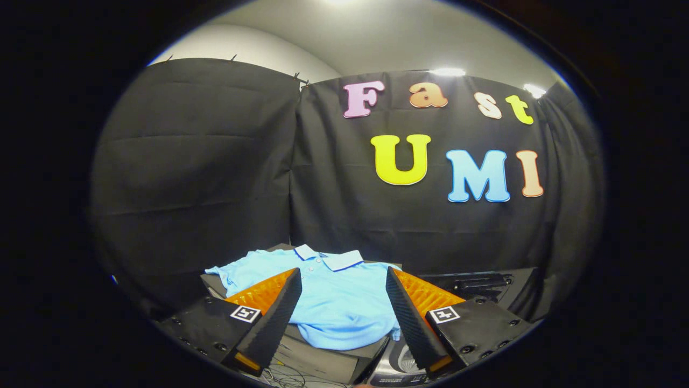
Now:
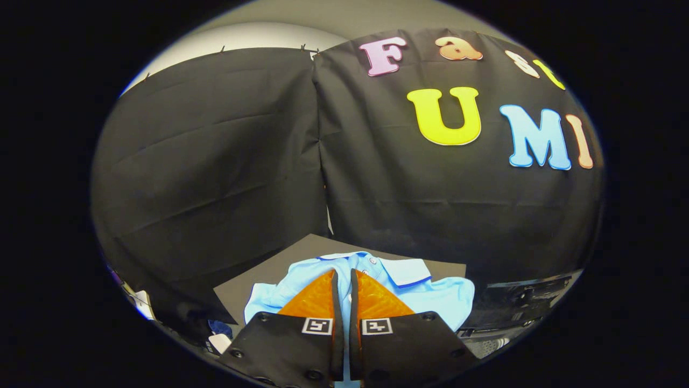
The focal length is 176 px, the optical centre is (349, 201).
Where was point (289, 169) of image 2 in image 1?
[261, 191]
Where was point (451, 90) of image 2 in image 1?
[408, 137]
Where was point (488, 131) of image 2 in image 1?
[433, 173]
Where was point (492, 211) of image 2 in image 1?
[433, 238]
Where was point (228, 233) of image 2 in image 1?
[200, 240]
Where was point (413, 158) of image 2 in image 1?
[367, 193]
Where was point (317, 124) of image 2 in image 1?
[292, 154]
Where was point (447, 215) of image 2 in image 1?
[393, 241]
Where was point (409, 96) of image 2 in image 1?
[372, 140]
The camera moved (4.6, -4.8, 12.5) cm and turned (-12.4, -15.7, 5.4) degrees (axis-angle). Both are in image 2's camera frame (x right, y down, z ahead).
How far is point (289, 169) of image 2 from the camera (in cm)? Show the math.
In image 1: (261, 191)
Lens distortion: too large to triangulate
Depth: about 76.1 cm
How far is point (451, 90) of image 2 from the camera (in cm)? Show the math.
In image 1: (408, 137)
Lens distortion: too large to triangulate
Depth: about 50.6 cm
